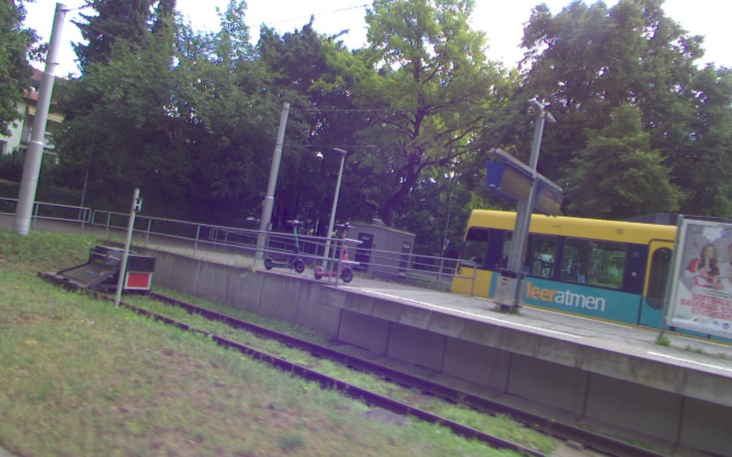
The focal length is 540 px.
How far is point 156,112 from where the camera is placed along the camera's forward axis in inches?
895

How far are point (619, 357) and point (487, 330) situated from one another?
1.85 metres

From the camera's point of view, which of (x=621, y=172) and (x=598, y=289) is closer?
(x=598, y=289)

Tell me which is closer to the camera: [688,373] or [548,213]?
[688,373]

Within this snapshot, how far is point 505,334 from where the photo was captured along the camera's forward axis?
8.16 m

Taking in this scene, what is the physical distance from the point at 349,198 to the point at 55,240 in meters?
24.0

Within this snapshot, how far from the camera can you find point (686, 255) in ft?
31.9

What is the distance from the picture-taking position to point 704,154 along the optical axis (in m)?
23.8

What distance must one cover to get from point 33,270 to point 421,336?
1006 cm

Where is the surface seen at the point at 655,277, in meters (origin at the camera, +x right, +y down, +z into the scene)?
(8.02, 1.30, 15.14)

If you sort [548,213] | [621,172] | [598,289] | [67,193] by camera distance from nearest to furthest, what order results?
1. [548,213]
2. [598,289]
3. [621,172]
4. [67,193]

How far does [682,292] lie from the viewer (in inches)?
382

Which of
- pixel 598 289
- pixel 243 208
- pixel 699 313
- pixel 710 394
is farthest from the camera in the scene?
pixel 243 208

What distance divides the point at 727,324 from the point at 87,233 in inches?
792

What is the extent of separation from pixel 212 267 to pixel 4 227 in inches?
338

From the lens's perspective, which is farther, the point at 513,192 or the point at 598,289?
the point at 598,289

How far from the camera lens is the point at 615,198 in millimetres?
19521

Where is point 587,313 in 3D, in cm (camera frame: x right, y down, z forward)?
(562, 210, 1382)

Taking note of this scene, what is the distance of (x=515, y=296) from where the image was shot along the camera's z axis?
1153 cm

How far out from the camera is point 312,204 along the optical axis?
32454 mm

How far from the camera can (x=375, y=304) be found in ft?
31.5

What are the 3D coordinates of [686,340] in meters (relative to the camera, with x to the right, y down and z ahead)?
(6.64, 2.24, 11.30)

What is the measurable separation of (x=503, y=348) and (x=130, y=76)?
1949 centimetres
